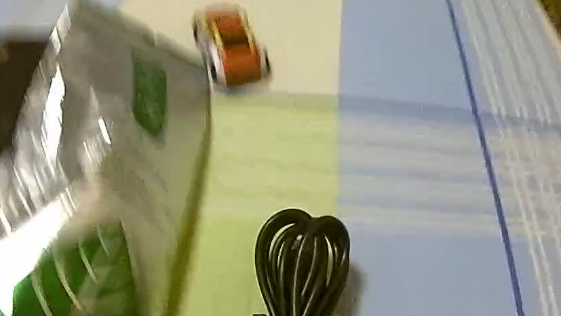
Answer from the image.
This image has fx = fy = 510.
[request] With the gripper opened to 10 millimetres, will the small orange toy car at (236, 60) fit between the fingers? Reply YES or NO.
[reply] NO
